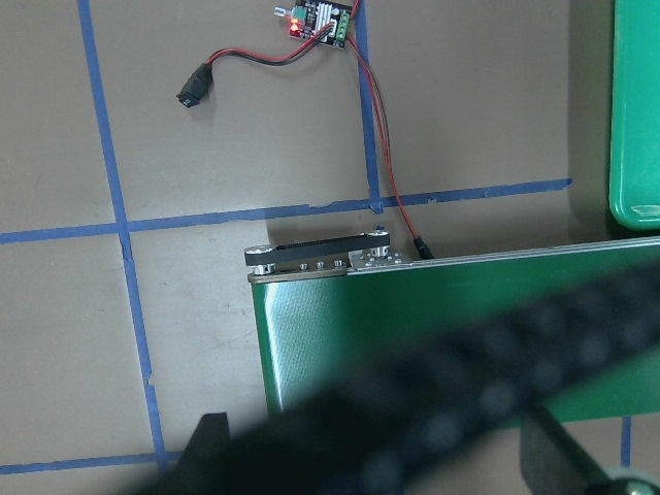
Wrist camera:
Depth check: is the spot at <590, 466> in front of the spot at <530, 294> from the camera's point of view? Answer in JSON. -> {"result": true}
How far apart, point to point, are the spot at <530, 294> and the spot at <291, 275>? I need it in cm. Answer in JSON. -> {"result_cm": 19.4}
What's the camera's distance to the spot at <29, 18>? I need it in cm. Answer in JSON. -> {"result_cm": 41.7}
I want to know how far the spot at <291, 275> is from the camera. I need it in cm. Answer in JSON. -> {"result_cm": 38.7}
What's the spatial distance between the spot at <159, 229> and the spot at <29, 18>? I need it in cm. Answer in JSON. -> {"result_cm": 21.4}
Find the distance between the spot at <159, 229> and the camera. I need it in cm. Answer in JSON. -> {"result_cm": 45.0}
